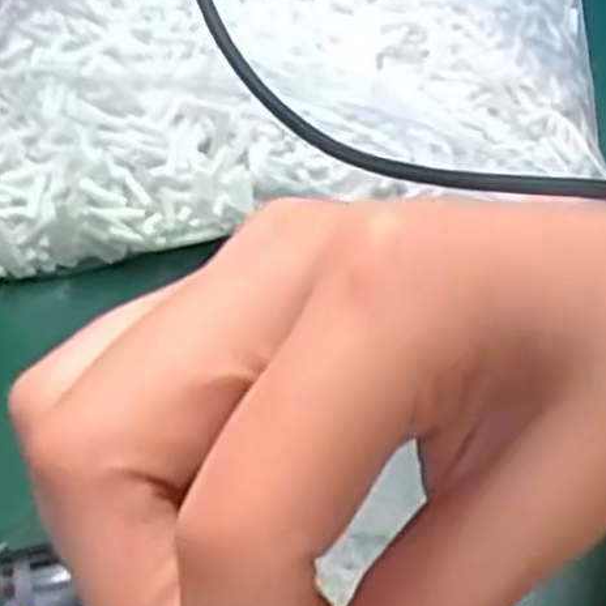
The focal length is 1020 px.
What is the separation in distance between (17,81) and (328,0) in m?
0.166

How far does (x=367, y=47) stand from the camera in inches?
19.77

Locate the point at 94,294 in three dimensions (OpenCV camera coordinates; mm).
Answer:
(-91, -4, 444)

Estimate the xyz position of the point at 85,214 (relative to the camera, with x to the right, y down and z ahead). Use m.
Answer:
(-0.093, -0.038, 0.434)

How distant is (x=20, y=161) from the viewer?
0.449 meters

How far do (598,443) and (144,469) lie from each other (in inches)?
2.42

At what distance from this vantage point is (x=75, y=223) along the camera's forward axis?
1.426ft

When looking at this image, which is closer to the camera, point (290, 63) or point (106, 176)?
point (106, 176)

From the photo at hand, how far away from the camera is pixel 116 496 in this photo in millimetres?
121

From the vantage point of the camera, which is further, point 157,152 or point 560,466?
point 157,152

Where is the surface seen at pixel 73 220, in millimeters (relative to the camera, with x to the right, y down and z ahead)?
(-98, -36, 434)

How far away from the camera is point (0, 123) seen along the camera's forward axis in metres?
0.460

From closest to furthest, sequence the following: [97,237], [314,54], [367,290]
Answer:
[367,290]
[97,237]
[314,54]

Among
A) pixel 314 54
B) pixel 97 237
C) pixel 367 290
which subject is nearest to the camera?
pixel 367 290

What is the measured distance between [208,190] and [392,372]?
1.130ft

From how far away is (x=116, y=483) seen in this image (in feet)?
0.396

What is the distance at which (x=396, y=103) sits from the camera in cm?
47.3

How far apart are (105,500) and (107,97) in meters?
0.376

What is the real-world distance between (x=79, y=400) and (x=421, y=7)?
43.3 cm

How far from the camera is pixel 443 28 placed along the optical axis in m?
0.508

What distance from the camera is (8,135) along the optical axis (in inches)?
18.02

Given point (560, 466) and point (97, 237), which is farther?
point (97, 237)

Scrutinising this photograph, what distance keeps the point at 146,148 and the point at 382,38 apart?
137 mm
